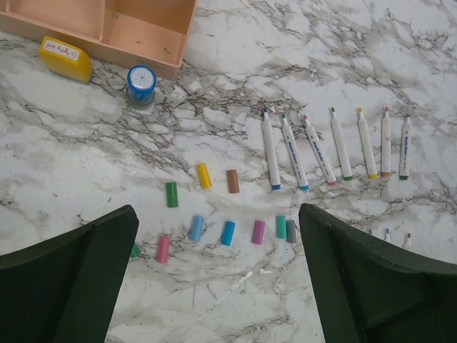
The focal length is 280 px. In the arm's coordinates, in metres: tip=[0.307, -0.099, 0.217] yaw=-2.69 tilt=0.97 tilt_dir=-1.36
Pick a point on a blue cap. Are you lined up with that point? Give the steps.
Blue cap: at (197, 221)
Spot straight below the gripper: (169, 199)
Error right in the picture ≈ 0.034 m
Error up in the picture ≈ -0.028 m
Picture right, in the arm's axes = (cos(yaw), sin(yaw)) = (cos(-2.69), sin(-2.69)) = (-0.900, -0.436)
Picture up, in the arm's axes = (-sin(yaw), cos(yaw)) = (0.436, -0.900)
Move = error right * picture right + error up * picture up = 0.034 * (-0.900, -0.436) + (-0.028) * (0.436, -0.900) = (-0.043, 0.010) m
Target = tip + move = (0.307, -0.099) + (-0.043, 0.010) = (0.264, -0.089) m
Distance to move = sqrt((-0.043)^2 + 0.010^2) = 0.044 m
Lined up (within 0.02 m)? 0.044 >= 0.02, so no
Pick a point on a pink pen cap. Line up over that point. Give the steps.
Pink pen cap: at (259, 226)
Spot straight below the gripper: (169, 199)
Error right in the picture ≈ 0.118 m
Error up in the picture ≈ -0.038 m
Picture right, in the arm's axes = (cos(yaw), sin(yaw)) = (cos(-2.69), sin(-2.69)) = (-0.900, -0.436)
Picture up, in the arm's axes = (-sin(yaw), cos(yaw)) = (0.436, -0.900)
Move = error right * picture right + error up * picture up = 0.118 * (-0.900, -0.436) + (-0.038) * (0.436, -0.900) = (-0.123, -0.017) m
Target = tip + move = (0.307, -0.099) + (-0.123, -0.017) = (0.184, -0.116) m
Distance to move = sqrt((-0.123)^2 + (-0.017)^2) = 0.124 m
Lined up before moving (within 0.02 m)? 0.124 >= 0.02, so no
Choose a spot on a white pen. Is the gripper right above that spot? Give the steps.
White pen: at (325, 167)
Spot straight below the gripper: (169, 199)
Error right in the picture ≈ 0.224 m
Error up in the picture ≈ 0.043 m
Picture right, in the arm's axes = (cos(yaw), sin(yaw)) = (cos(-2.69), sin(-2.69)) = (-0.900, -0.436)
Picture up, in the arm's axes = (-sin(yaw), cos(yaw)) = (0.436, -0.900)
Move = error right * picture right + error up * picture up = 0.224 * (-0.900, -0.436) + 0.043 * (0.436, -0.900) = (-0.183, -0.136) m
Target = tip + move = (0.307, -0.099) + (-0.183, -0.136) = (0.124, -0.235) m
Distance to move = sqrt((-0.183)^2 + (-0.136)^2) = 0.228 m
Lined up (within 0.02 m)? 0.228 >= 0.02, so no
